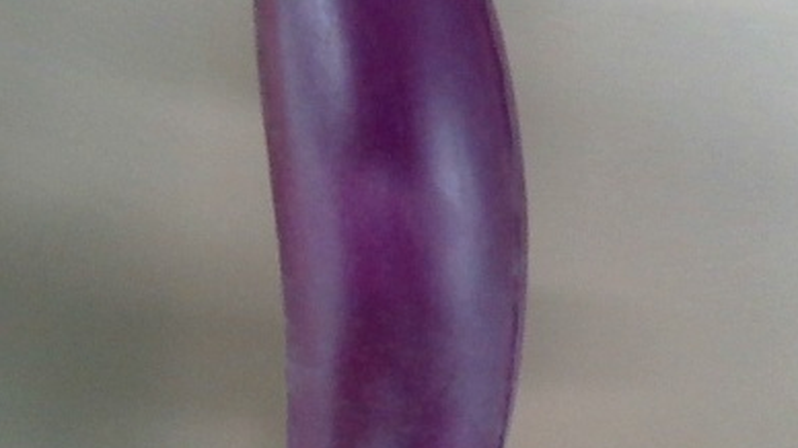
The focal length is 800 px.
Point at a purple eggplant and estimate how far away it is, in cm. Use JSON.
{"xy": [389, 105], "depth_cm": 10.5}
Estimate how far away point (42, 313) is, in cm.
23.0
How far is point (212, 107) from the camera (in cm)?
21.1
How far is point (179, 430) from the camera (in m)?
0.251
